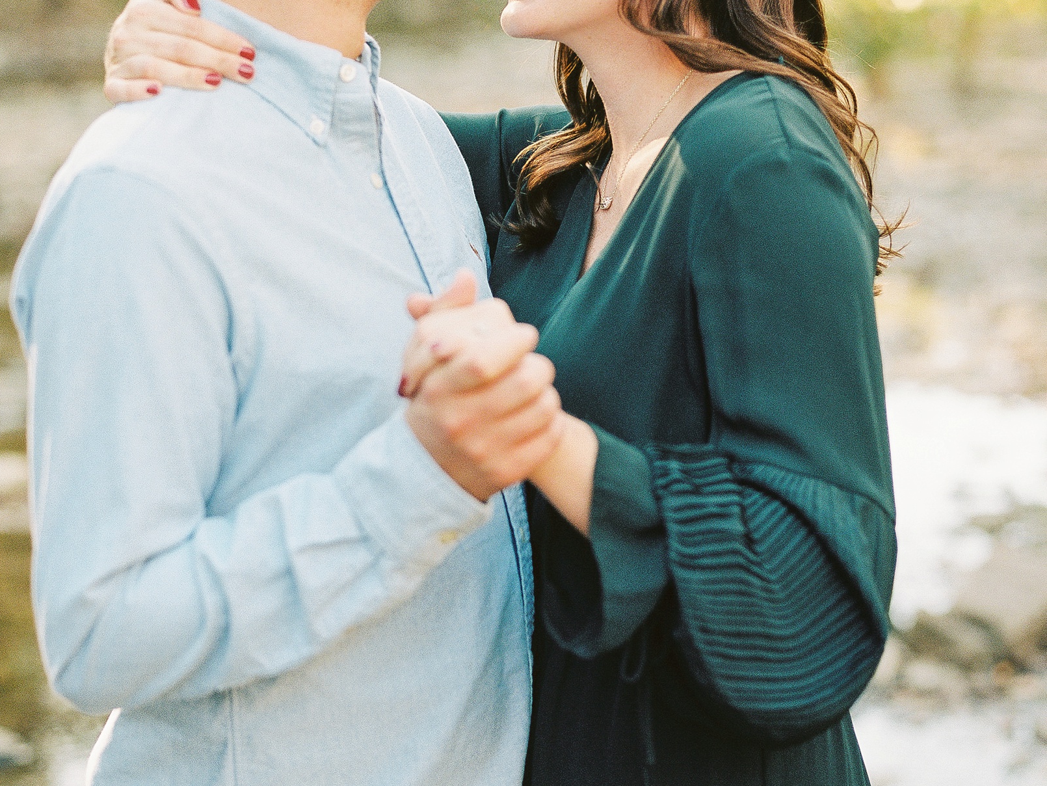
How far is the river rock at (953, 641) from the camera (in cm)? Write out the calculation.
Opposite edges: (913, 624), (1002, 657)
Real size ≈ 30.2 cm
Size in the image = √((1002 - 913)² + (657 - 624)²) = 95 px
Focal length ≈ 1480 px
Distance = focal length × real size / size in the image = 1480 × 30.2 / 95 = 470.5 cm
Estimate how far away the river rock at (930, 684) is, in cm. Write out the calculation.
Opposite edges: (903, 672), (970, 691)
Real size ≈ 21.5 cm
Size in the image = √((970 - 903)² + (691 - 672)²) = 70 px
Distance = focal length × real size / size in the image = 1480 × 21.5 / 70 = 454.6 cm
